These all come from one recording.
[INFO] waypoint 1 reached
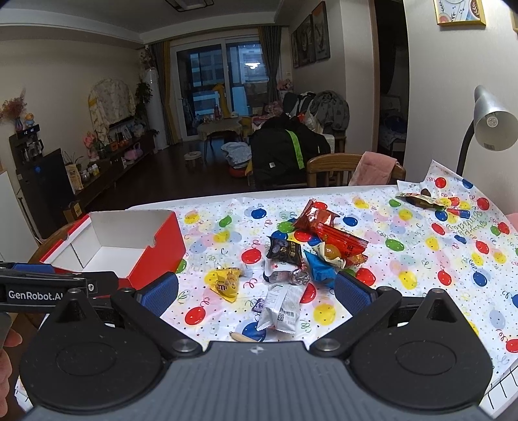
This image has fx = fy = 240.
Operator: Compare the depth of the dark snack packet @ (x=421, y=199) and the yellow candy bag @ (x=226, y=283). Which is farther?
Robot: The dark snack packet
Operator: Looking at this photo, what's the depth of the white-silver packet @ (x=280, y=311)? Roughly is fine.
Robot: 33 cm
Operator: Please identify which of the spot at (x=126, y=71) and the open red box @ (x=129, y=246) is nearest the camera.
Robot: The open red box @ (x=129, y=246)
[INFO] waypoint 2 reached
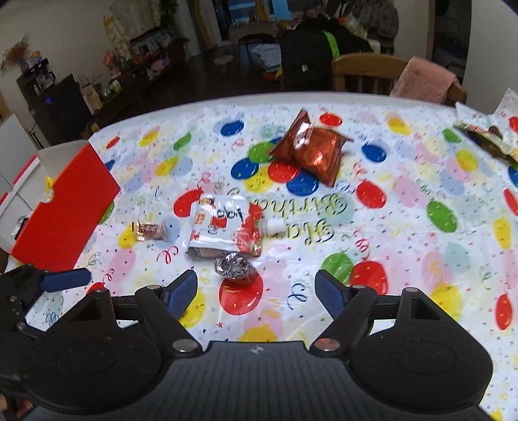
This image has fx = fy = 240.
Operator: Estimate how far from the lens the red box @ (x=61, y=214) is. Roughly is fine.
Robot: 26 cm
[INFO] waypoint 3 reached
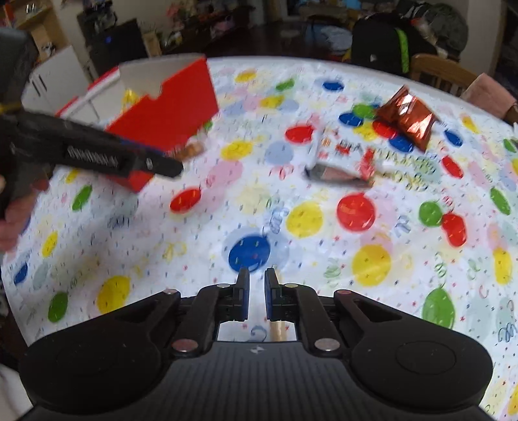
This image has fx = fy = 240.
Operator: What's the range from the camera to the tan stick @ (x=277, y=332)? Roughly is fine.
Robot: 19 cm
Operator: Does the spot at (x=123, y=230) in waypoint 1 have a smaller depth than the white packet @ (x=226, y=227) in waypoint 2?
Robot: Nope
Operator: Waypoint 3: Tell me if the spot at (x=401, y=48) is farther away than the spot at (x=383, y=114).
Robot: Yep
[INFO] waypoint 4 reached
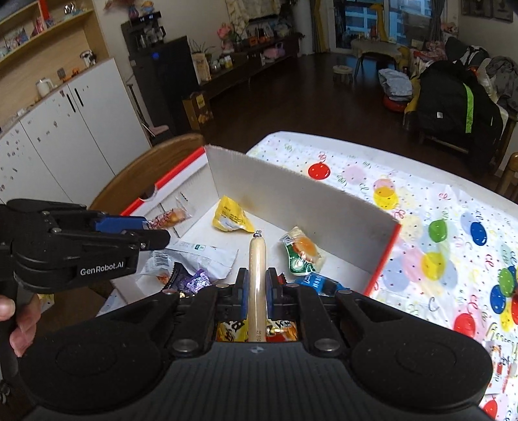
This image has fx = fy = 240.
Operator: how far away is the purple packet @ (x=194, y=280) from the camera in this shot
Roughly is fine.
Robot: 27 cm
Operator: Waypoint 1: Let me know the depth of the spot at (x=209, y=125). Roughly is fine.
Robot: 376 cm
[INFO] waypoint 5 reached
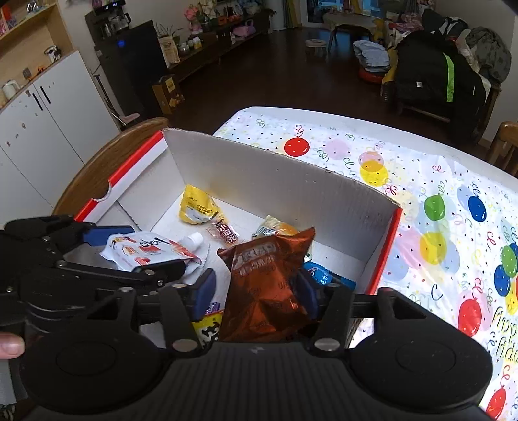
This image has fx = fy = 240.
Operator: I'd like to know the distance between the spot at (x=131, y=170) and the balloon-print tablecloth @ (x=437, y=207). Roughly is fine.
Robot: 40 cm
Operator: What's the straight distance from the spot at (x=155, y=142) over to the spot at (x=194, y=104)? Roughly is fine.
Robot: 197 cm
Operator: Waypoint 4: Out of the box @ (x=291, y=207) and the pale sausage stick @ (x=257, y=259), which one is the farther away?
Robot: The box
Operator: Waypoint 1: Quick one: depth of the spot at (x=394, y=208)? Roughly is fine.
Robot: 61 cm
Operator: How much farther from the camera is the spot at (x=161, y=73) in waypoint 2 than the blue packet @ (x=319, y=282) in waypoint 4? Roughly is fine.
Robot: 275 cm
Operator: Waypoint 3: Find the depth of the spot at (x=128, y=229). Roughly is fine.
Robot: 27 cm
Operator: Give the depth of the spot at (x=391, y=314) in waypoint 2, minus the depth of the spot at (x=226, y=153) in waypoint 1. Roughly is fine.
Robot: -271 cm
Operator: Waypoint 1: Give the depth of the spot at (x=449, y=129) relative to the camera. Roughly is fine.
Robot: 74 cm
